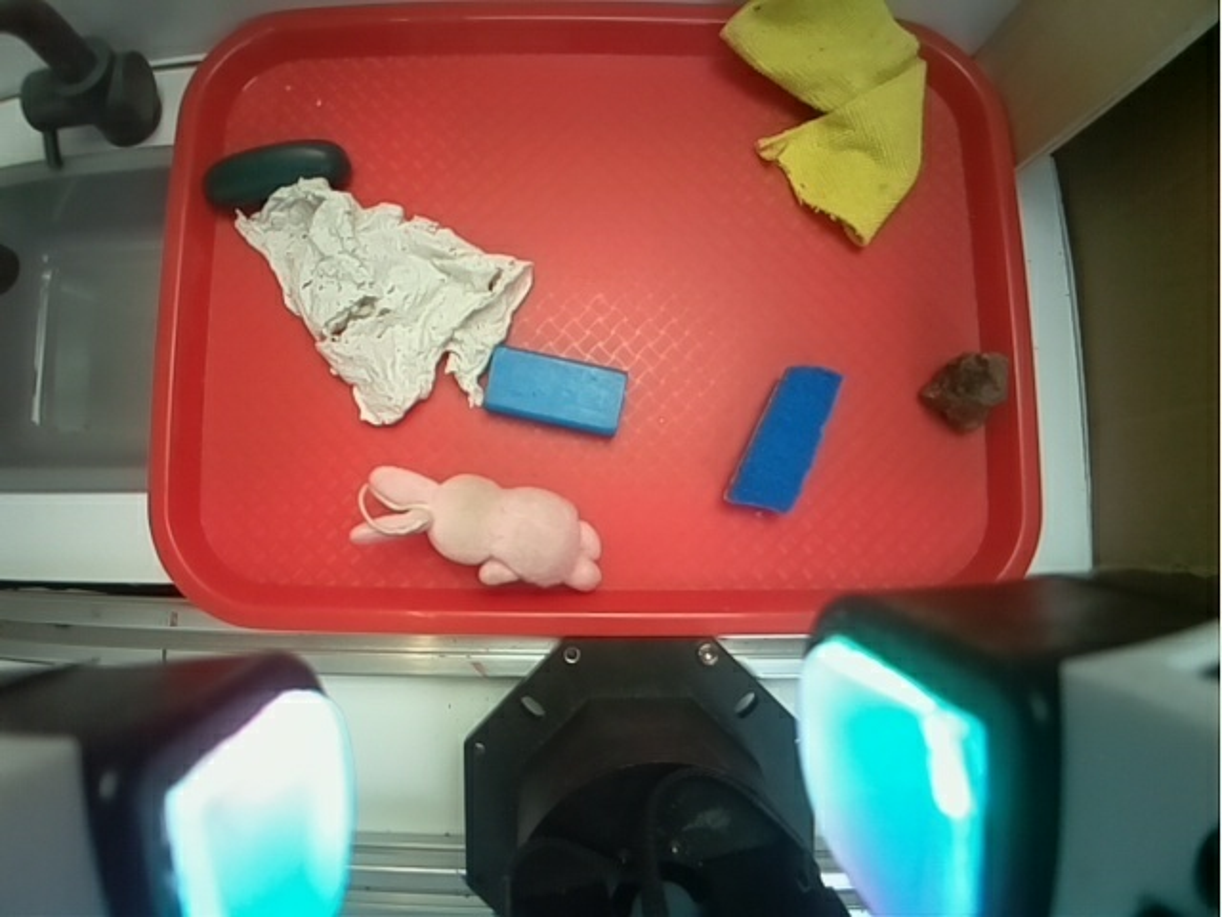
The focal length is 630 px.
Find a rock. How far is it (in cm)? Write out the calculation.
Location: (967, 390)
Edge pixels: (941, 418), (1001, 354)
Apparent size = sqrt((1001 - 941)^2 + (418 - 354)^2) = 88 px
True size: about 3.8 cm
Depth = focal length * true size / apparent size = 630 * 3.8 / 88 = 27.2 cm
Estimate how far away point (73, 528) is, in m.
0.289
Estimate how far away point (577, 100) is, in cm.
30.4
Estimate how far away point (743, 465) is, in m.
0.277
